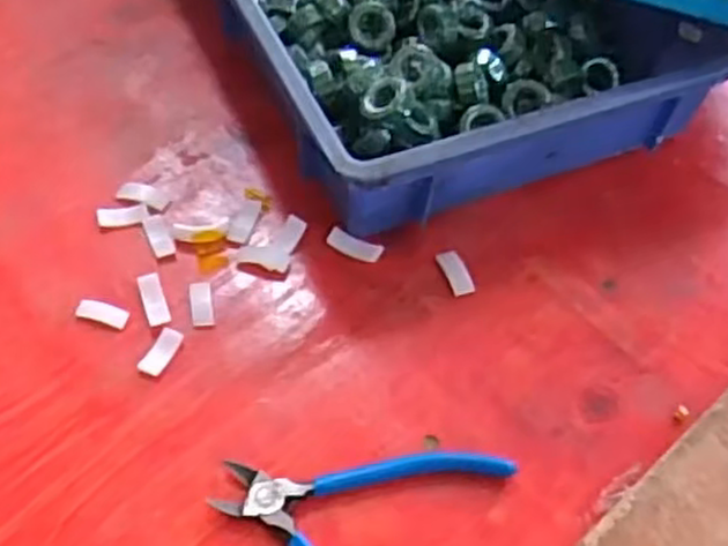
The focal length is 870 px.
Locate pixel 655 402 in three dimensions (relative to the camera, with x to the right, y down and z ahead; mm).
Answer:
(165, 73, 496)

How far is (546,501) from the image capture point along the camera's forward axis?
0.455 meters

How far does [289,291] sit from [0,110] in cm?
25.1

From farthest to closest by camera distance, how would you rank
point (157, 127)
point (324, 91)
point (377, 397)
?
point (157, 127), point (324, 91), point (377, 397)

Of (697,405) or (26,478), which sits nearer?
(26,478)

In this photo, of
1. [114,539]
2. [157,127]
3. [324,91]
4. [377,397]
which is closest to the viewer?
[114,539]

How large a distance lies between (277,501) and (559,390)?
0.170m

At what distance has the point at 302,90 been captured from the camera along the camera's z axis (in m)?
0.509

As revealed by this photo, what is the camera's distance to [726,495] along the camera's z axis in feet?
1.467

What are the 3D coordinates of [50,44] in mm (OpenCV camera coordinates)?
(-233, -170, 648)

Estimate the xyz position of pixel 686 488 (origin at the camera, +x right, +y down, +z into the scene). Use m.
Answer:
(0.164, 0.110, 0.446)

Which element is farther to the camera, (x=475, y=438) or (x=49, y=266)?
(x=49, y=266)

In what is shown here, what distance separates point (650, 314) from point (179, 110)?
0.340m

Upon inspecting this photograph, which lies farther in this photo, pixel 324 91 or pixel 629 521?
pixel 324 91

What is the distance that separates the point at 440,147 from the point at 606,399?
0.558 ft

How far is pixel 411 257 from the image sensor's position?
54.0cm

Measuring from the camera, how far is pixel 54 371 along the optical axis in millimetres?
486

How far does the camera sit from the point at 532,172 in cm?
56.7

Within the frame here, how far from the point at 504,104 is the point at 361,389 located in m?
0.204

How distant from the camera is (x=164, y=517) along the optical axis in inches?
17.19

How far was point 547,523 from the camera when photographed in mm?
448

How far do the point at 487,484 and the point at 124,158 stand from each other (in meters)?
0.314

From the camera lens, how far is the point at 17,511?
437 mm
